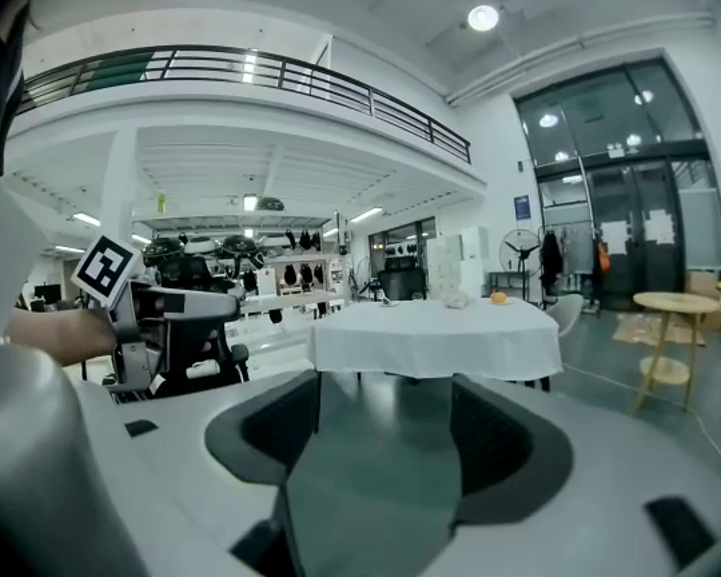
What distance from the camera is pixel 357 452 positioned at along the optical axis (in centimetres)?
94.3

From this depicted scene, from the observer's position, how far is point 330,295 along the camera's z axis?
6.797 feet

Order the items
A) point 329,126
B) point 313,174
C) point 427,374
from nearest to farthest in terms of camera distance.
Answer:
point 427,374
point 329,126
point 313,174

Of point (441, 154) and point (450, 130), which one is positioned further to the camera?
point (450, 130)

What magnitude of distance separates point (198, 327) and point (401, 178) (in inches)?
135.55

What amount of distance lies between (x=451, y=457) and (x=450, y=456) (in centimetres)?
1.2

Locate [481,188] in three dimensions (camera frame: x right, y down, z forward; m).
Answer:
(2.412, -2.005, 3.348)

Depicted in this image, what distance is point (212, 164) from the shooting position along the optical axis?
7.066 ft

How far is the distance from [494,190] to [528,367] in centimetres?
403.5

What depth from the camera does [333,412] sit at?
1.32 m

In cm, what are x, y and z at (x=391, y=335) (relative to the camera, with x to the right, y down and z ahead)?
(12.7, 19.6, 80.8)

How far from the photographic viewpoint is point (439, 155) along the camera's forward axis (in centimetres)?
252.8

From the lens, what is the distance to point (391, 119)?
2.48 meters

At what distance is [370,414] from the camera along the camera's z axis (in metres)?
1.26

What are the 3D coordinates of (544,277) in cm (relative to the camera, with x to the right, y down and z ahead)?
(315.3, -16.2, 266.2)

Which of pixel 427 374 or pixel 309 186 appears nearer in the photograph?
pixel 427 374

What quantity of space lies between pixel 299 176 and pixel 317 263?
1.59 meters

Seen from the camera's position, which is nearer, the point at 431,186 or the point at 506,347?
the point at 506,347

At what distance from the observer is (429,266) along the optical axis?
450.1cm

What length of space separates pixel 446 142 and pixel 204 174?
418.2 centimetres

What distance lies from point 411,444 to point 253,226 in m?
2.50

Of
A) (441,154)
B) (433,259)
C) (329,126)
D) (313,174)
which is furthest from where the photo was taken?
(433,259)

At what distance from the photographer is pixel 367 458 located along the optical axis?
2.926 ft
